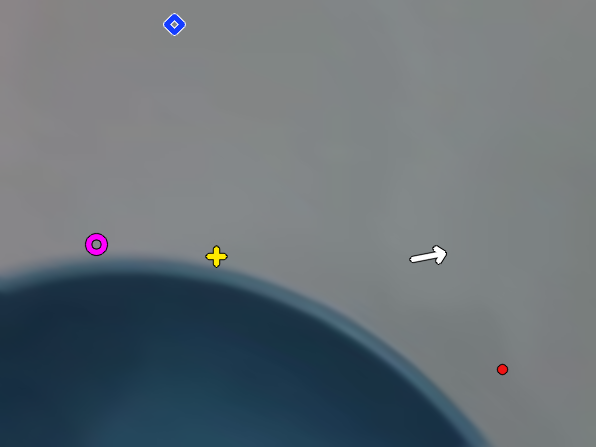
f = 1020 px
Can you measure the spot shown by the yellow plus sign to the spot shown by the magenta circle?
3.2 centimeters
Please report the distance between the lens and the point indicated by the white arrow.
26.6 centimeters
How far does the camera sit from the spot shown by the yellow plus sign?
26.3 centimeters
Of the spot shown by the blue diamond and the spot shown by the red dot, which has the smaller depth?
the spot shown by the red dot
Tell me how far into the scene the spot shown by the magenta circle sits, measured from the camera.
26.3 centimeters
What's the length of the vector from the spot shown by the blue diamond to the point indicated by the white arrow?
10.3 centimeters
